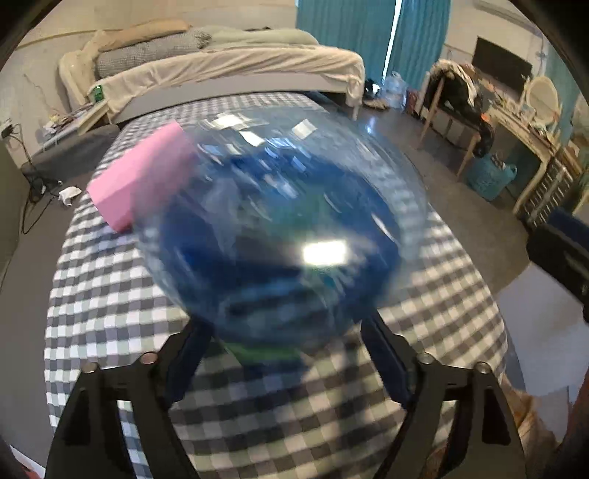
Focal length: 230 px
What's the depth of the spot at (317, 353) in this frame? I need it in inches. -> approximately 4.8 inches
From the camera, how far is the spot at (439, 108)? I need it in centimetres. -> approximately 112.0 centimetres
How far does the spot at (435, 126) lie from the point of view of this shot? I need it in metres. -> approximately 1.839 metres
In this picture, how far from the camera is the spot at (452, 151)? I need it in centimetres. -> approximately 161.5 centimetres
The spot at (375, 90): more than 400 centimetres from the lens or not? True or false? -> false
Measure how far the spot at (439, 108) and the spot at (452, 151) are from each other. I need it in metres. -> approximately 0.713 metres
